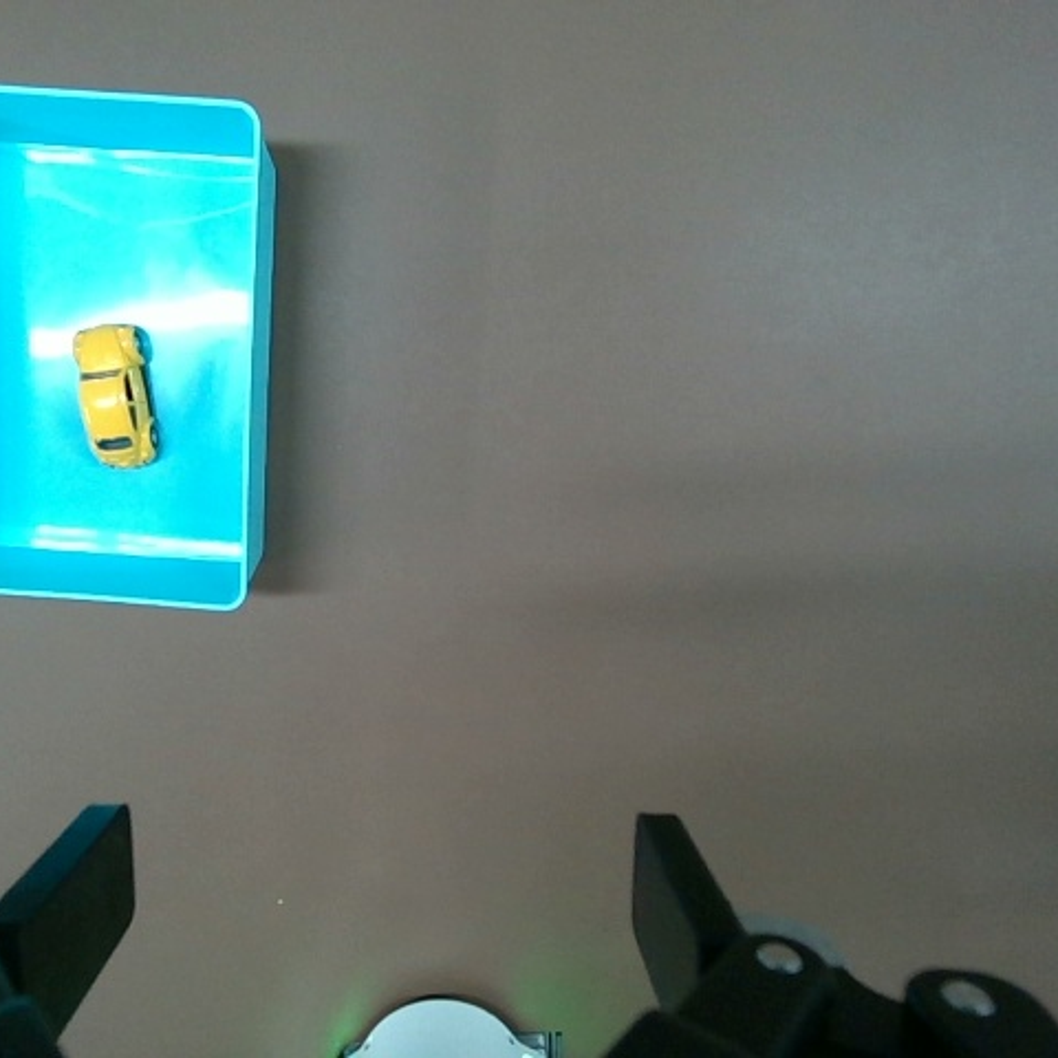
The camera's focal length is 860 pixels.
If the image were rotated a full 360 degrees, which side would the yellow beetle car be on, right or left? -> left
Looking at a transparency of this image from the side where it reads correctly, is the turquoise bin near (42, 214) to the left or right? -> left
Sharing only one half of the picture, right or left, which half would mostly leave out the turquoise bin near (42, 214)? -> right
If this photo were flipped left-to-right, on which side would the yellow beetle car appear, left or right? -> right
